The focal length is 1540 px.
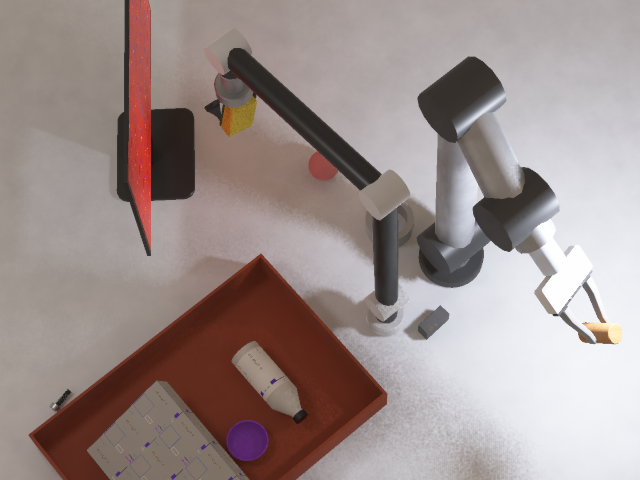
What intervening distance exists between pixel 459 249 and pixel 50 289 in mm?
870

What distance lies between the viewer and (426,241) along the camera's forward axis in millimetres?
3131

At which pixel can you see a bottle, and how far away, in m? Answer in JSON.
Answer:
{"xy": [269, 381], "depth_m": 3.097}

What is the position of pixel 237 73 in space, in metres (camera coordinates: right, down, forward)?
(-0.153, -0.309, 2.852)

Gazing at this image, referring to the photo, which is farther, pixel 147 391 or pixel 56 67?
pixel 56 67

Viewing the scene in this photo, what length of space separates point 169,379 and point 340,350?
35.9cm

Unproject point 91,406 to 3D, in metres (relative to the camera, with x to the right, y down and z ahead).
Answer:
(-0.469, 0.342, 3.151)

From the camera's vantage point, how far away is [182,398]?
3154 millimetres

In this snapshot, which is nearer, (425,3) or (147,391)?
(147,391)

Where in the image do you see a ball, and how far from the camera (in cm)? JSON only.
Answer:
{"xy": [321, 167], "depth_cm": 328.6}

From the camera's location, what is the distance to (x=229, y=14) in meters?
3.507

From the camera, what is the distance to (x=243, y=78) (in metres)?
2.842

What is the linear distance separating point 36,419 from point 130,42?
801mm

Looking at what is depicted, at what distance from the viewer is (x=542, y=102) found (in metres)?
3.404

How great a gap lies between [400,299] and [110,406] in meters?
0.635

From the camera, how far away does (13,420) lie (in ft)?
10.323

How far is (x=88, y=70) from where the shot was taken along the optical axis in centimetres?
345.8

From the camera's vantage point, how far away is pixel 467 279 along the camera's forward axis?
10.540 feet
